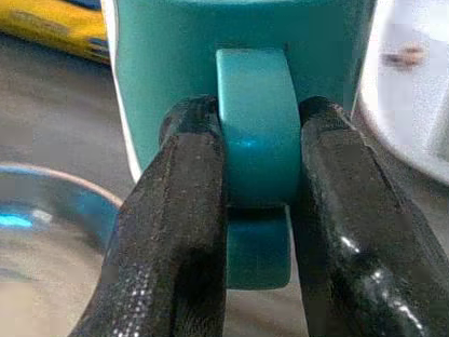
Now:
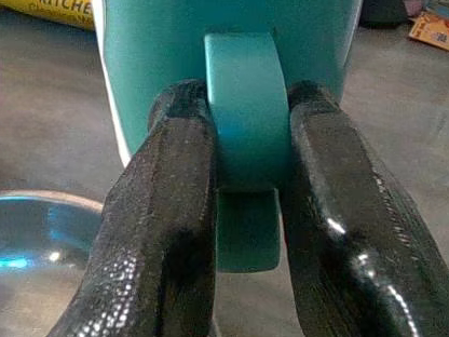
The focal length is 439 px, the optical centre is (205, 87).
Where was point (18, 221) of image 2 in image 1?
[14, 185]
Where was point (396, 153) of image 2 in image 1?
hidden
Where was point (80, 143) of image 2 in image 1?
[50, 138]
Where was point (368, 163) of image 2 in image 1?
on the gripper
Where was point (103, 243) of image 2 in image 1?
on the gripper
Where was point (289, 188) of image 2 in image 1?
on the gripper
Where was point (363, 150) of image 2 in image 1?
on the gripper
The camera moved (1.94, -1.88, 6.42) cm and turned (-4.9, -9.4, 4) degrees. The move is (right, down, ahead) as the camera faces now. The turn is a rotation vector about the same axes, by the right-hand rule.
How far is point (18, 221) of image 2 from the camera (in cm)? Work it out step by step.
In image 1: (14, 185)
Lens distortion: small
Without the rotation = (14, 185) rotated by (4.9, 9.4, -4) degrees = (102, 152)
Parallax in x = 102 - 18 = 84 px
Pixels from centre = 102 - 205 = -103 px
Depth = (focal length * move right - pixels from centre * move ahead) / parallax = (439 * 1.94 - (-103) * 6.42) / 84 = (851.66 - (-661.26)) / 84 = 1512.92 / 84 = 18.0 cm
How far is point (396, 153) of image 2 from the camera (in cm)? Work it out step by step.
In image 1: hidden, so can't triangulate
Depth: about 28.1 cm
